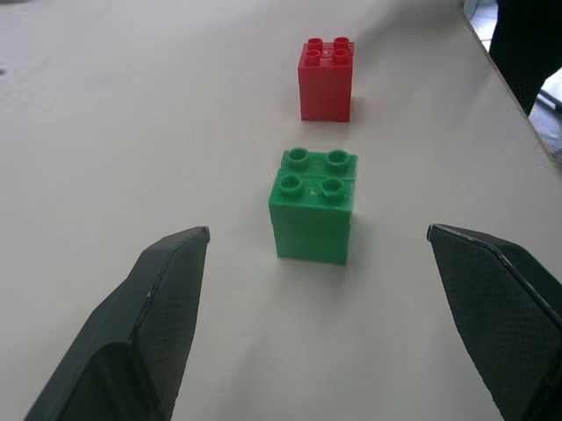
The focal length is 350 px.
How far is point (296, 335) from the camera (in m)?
0.12
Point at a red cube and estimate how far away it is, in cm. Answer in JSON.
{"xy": [327, 61], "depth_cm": 19.9}
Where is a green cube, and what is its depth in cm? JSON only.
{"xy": [311, 199], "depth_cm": 12.7}
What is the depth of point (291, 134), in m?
0.21
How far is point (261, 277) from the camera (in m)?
0.14
